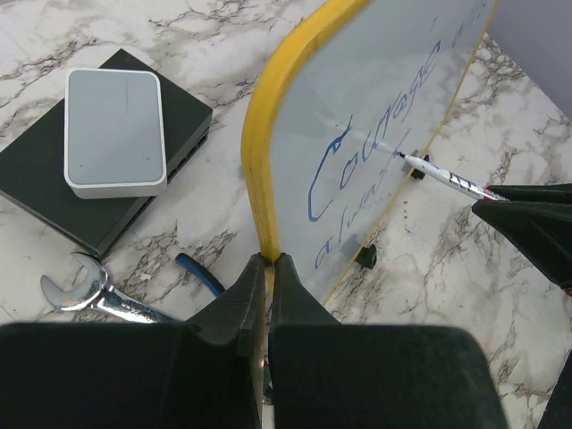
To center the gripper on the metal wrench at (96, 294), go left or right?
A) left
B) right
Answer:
A)
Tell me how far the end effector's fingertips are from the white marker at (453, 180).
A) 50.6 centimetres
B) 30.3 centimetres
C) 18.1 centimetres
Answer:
C)
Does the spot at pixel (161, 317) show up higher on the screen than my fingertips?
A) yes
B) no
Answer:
B)
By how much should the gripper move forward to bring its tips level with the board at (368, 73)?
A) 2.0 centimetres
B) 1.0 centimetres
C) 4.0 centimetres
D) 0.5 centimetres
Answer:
C)
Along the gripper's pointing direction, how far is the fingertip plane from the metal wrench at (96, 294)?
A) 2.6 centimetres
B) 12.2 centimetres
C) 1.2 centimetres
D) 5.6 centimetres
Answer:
D)
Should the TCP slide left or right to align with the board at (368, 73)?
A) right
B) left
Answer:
A)
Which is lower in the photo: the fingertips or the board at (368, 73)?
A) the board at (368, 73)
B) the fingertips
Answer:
B)
